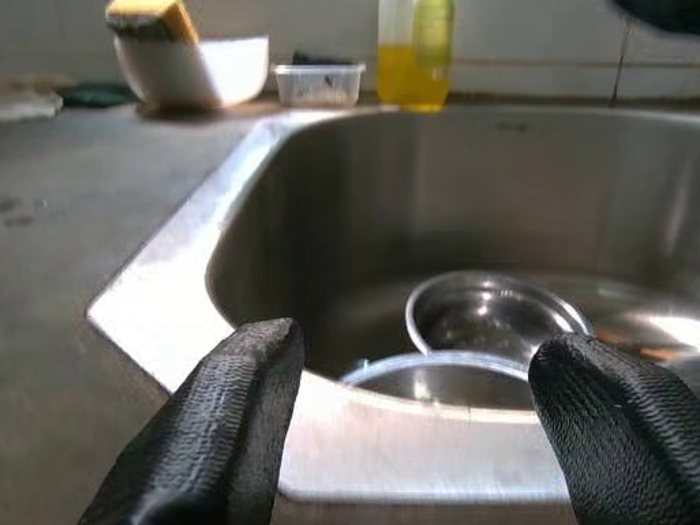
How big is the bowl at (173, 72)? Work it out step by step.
Real size ≈ 12.1 cm
Endpoints: (123, 72), (266, 72)
Size in pixels = 266 - 123 = 143 px
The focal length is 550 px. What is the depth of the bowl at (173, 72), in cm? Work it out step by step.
Depth = focal length * real size / size in pixels = 550 * 12.1 / 143 = 46.5 cm
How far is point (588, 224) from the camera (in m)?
0.57
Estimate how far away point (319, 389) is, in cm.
13.3
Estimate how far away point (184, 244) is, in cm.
21.6
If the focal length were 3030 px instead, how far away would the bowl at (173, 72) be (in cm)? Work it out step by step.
Depth = focal length * real size / size in pixels = 3030 * 12.1 / 143 = 256.4 cm
